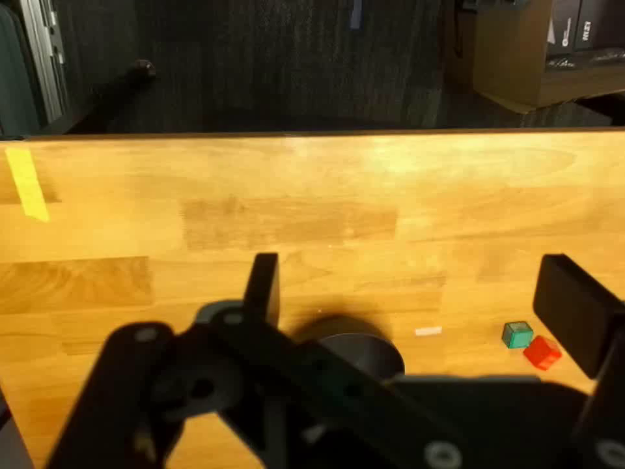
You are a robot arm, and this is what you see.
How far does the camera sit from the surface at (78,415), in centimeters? around 8.4 centimeters
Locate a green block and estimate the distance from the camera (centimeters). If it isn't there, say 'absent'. (517,335), 69.5 centimeters
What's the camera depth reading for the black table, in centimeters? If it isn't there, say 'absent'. absent
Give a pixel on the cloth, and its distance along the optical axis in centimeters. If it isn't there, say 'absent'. absent
